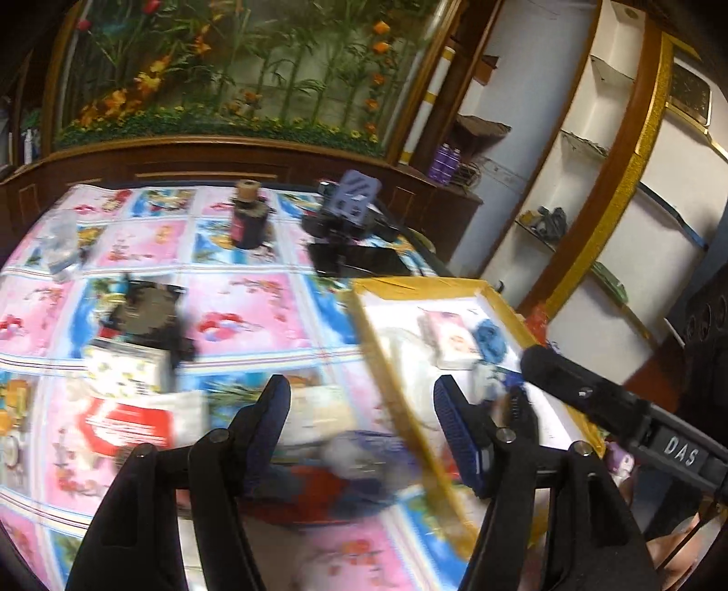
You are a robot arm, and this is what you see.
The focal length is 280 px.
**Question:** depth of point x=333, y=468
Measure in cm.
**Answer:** 14.6 cm.

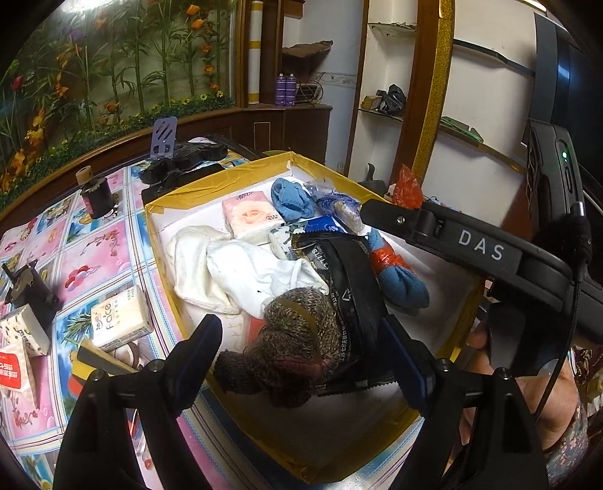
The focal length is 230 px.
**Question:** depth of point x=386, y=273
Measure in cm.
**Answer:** 18.9 cm.

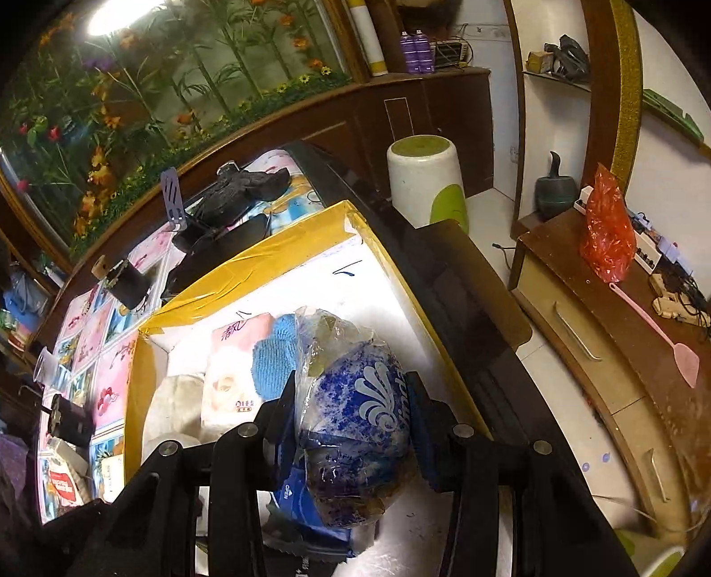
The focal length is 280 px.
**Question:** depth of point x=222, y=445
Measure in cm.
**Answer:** 6.6 cm.

